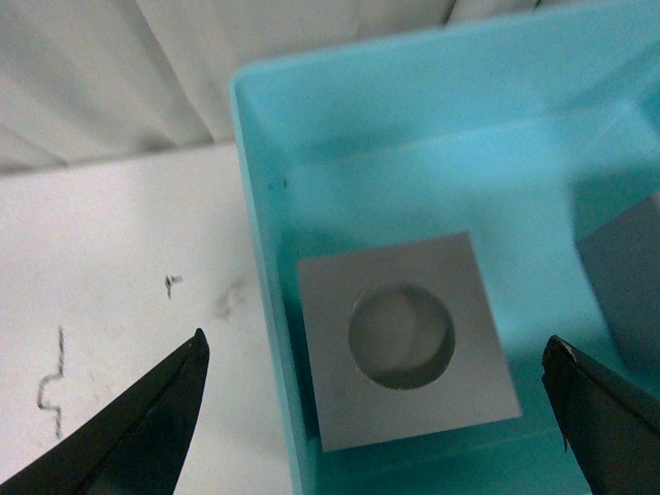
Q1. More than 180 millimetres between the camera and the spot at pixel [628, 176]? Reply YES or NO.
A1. YES.

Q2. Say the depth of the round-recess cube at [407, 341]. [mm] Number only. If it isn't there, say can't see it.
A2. 203

